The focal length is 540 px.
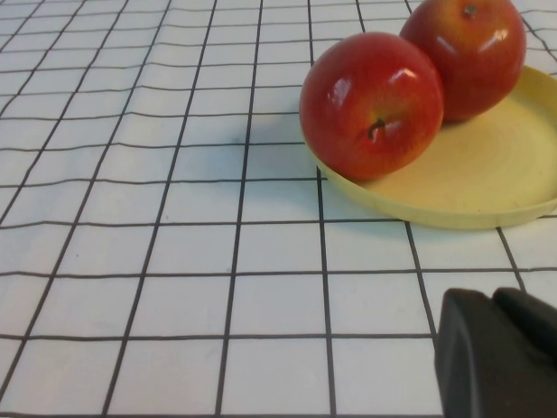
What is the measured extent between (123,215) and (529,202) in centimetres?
23.8

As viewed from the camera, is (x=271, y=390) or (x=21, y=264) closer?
(x=271, y=390)

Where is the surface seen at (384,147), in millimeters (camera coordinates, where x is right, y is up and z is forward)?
(58, 34, 299)

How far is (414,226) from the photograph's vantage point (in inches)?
12.16

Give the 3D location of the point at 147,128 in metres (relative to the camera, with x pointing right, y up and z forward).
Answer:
(-0.096, 0.059, 0.400)

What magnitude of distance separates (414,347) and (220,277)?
0.104 metres

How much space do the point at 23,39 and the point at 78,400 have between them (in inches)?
16.41

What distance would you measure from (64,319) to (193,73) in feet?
0.838

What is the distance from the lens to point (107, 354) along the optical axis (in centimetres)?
25.6

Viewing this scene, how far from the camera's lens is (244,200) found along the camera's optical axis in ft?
1.095

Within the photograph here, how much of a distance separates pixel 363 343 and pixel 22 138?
0.294m

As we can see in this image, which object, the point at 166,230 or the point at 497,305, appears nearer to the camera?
the point at 497,305

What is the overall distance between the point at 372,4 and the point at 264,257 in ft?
1.167

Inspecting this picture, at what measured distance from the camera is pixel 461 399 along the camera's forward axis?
0.248 ft

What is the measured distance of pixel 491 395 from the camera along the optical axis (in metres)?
0.076

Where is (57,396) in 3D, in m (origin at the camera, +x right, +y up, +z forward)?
(-0.098, -0.083, 0.242)

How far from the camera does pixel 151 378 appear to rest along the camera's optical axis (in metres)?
0.245

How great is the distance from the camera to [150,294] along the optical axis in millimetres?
282

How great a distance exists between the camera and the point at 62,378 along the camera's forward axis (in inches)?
9.77

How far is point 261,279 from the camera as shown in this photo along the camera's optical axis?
11.24 inches

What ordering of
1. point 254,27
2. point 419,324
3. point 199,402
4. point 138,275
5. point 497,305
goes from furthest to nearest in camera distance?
point 254,27 > point 138,275 > point 419,324 > point 199,402 > point 497,305

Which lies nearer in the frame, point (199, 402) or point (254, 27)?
point (199, 402)

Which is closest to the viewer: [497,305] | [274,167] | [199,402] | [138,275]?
[497,305]
